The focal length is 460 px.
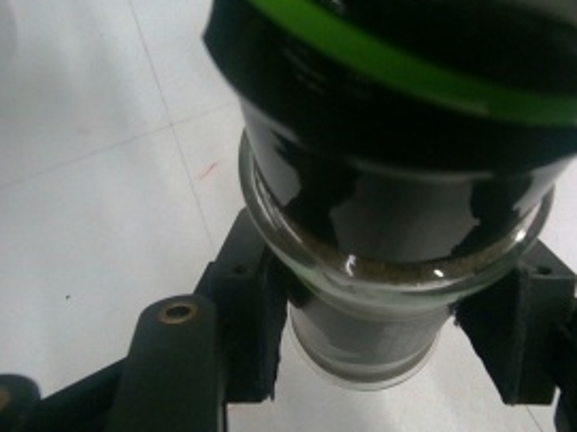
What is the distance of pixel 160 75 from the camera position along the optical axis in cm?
28.5

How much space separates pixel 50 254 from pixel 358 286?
211 millimetres

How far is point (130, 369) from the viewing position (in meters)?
0.06

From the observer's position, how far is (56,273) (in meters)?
0.23

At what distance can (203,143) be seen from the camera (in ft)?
0.84

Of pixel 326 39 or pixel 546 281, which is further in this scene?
pixel 546 281

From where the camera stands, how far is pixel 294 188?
0.06 m

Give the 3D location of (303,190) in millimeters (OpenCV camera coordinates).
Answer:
(2, -3, 60)

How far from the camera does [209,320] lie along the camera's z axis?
0.232 ft

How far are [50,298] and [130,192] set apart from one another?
0.205ft

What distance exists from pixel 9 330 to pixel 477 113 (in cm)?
23.4

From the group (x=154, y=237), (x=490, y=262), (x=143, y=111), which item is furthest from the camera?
(x=143, y=111)

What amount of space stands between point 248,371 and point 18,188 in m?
0.23

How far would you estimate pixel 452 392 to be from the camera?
176 mm

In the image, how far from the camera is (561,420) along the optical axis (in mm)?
71

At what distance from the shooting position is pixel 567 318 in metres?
0.07

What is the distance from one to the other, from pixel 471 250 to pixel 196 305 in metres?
0.04

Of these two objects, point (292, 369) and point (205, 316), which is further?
point (292, 369)

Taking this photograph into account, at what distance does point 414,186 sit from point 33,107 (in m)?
0.29

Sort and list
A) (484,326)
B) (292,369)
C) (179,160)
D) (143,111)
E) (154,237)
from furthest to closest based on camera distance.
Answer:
(143,111) > (179,160) > (154,237) > (292,369) > (484,326)

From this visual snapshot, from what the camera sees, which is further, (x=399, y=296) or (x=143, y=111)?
(x=143, y=111)

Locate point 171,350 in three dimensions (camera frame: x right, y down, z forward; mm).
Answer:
(-16, 18, 65)

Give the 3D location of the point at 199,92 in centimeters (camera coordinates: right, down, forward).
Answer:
(-5.2, -7.2, 27.5)
